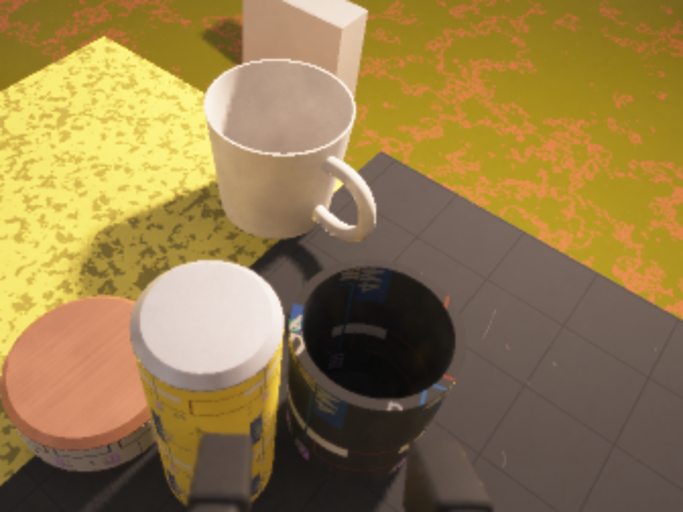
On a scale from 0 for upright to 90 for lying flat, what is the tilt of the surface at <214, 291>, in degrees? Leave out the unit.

90

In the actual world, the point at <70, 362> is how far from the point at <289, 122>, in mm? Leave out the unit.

217

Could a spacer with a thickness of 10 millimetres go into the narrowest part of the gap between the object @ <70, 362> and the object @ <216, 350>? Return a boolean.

False

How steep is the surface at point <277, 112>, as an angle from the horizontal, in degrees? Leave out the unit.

84

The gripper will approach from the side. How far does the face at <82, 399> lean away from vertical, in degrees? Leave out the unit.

90

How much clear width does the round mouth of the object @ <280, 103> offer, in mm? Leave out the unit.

87

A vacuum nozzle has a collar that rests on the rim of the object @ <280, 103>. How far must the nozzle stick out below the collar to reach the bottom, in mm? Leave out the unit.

77

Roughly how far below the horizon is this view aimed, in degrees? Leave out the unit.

51

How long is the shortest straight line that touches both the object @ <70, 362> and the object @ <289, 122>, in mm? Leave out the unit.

91

